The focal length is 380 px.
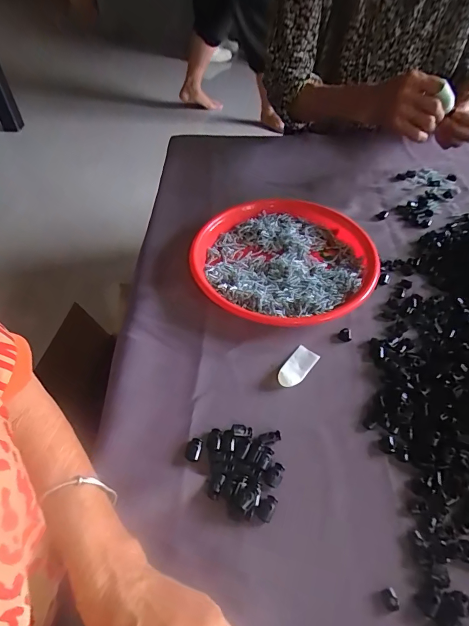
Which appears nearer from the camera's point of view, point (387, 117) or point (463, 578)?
point (463, 578)

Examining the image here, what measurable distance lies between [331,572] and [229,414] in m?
0.154

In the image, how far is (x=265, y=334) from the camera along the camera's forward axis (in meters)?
0.447

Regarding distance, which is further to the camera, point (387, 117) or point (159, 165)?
point (159, 165)

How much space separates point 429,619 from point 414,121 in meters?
0.565

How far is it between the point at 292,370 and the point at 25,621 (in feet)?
0.950

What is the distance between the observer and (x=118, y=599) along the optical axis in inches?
9.31

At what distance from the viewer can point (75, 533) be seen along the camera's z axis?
0.260m

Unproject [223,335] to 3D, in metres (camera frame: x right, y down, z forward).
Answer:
(-0.012, 0.027, 0.448)

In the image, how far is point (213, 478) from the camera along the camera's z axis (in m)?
0.343

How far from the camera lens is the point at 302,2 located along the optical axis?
2.002ft

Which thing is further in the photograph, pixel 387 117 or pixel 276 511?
pixel 387 117

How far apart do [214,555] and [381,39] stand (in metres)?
0.770

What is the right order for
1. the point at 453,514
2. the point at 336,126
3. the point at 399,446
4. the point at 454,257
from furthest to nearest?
1. the point at 336,126
2. the point at 454,257
3. the point at 399,446
4. the point at 453,514

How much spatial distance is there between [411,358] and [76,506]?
34.7 centimetres

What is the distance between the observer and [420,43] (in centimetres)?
63.3

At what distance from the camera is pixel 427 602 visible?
0.282 meters

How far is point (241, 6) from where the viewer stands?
59.89 inches

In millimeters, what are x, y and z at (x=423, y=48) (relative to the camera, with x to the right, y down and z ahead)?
(317, -444, 643)

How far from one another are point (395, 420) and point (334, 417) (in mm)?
58

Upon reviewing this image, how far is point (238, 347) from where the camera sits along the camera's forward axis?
0.437m

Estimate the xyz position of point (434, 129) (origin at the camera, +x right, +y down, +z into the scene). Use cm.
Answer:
(27.3, -25.1, 52.3)

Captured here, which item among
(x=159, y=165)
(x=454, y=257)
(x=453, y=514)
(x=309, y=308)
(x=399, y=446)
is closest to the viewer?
(x=453, y=514)
